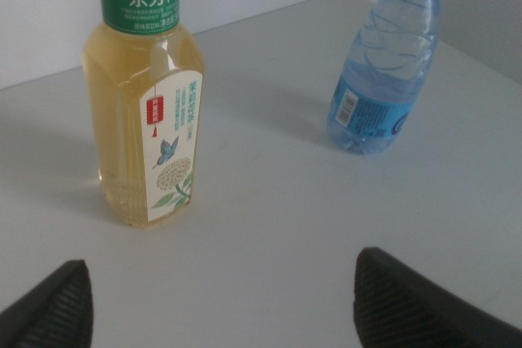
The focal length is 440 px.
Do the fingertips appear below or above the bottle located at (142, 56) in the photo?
Below.
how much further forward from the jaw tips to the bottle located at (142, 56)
About 5.1 inches.
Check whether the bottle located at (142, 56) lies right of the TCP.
nope
